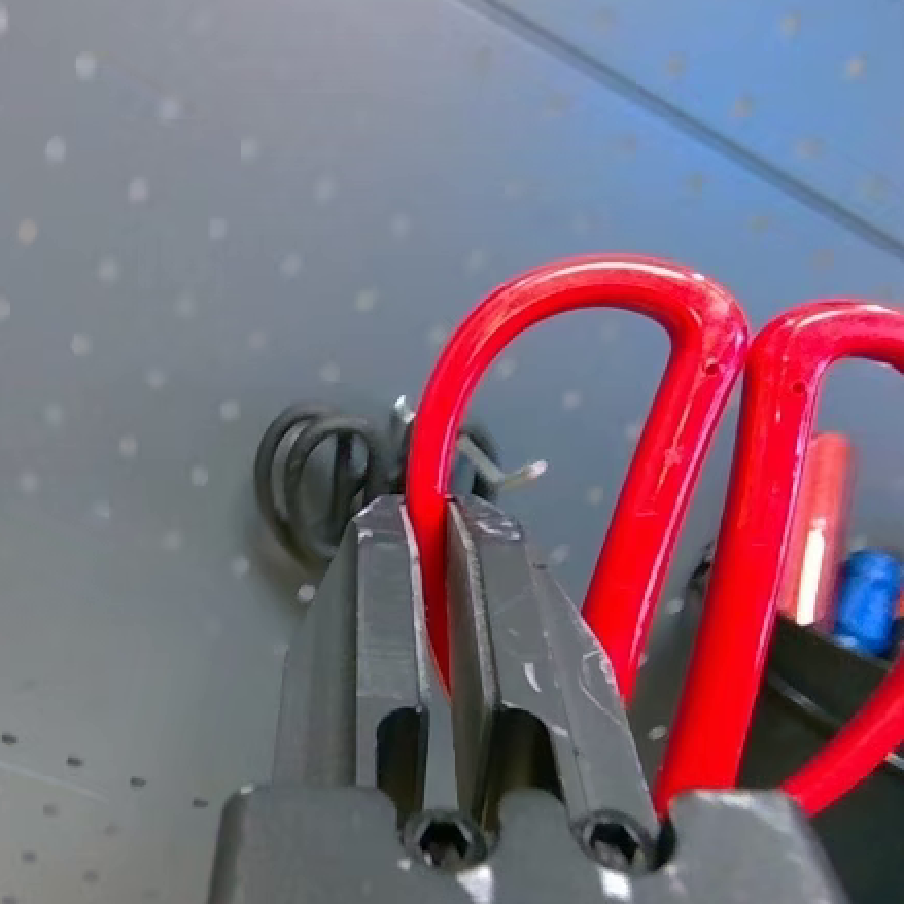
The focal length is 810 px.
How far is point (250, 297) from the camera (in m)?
0.244
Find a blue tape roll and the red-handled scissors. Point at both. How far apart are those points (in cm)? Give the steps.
Blue tape roll: pixel (874, 573), depth ≈ 25.3 cm
Red-handled scissors: pixel (791, 355), depth ≈ 10.5 cm
Offset in the image plane ≈ 11.4 cm
Depth offset = 25.3 - 10.5 = 14.8 cm
Distance = √(offset in the image plane² + depth offset²) = √(11.4² + 14.8²) = 18.7 cm
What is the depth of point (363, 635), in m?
0.087
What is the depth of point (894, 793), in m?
0.193
